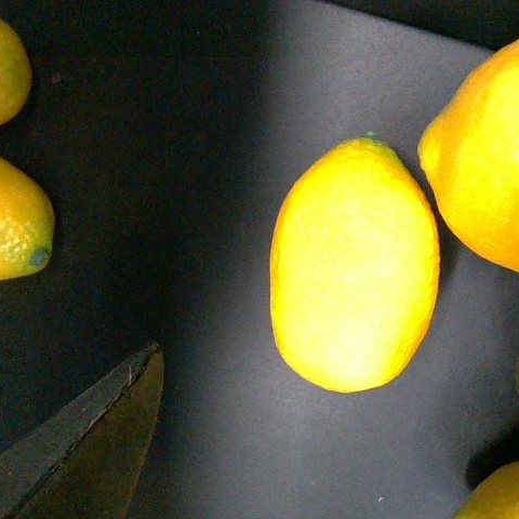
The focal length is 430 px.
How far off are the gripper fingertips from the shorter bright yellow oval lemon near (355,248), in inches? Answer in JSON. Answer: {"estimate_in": 1.3}
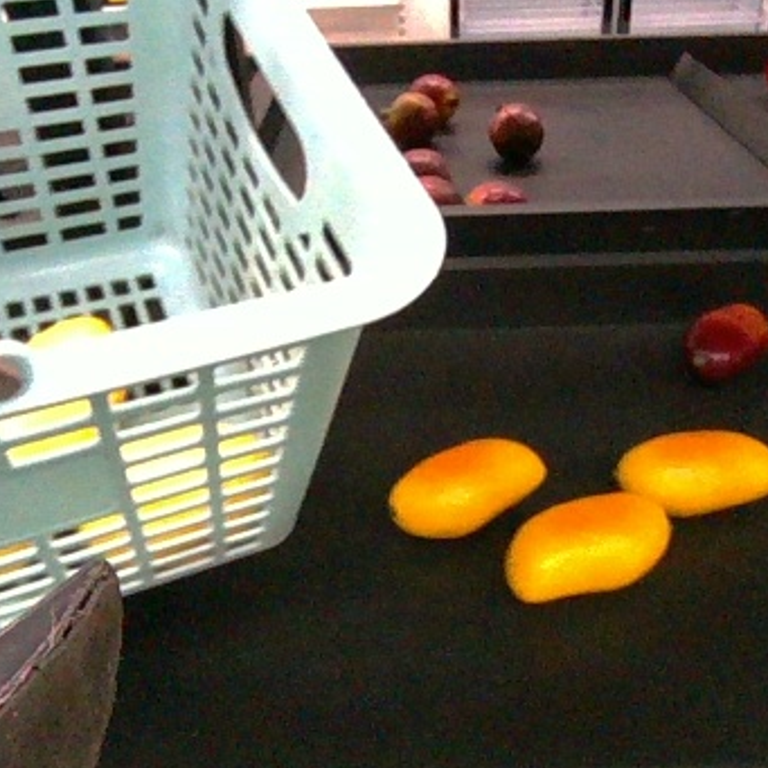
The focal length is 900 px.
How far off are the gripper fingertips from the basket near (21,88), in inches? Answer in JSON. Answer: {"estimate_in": 15.8}
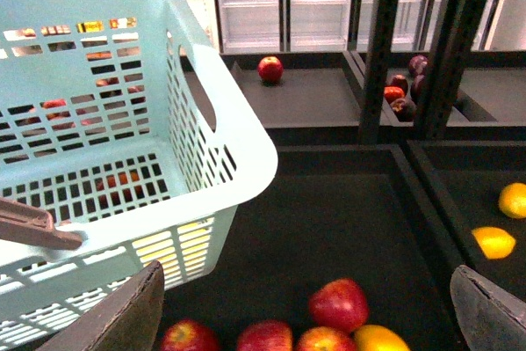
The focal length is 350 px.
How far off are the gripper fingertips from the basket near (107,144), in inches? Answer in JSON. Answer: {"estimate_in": 16.1}
